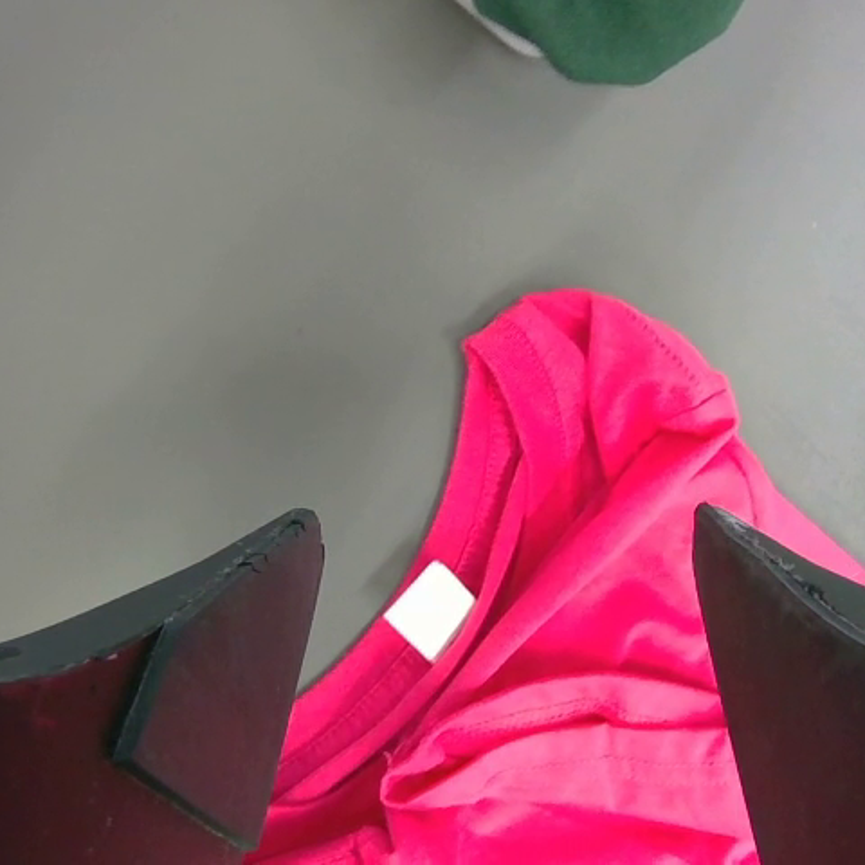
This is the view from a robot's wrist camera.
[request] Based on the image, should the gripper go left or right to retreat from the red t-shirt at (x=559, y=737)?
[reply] left
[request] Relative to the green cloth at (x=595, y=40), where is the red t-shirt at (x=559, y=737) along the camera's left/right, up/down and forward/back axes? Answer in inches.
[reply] left: 0.1, down: 8.1, forward: 2.9
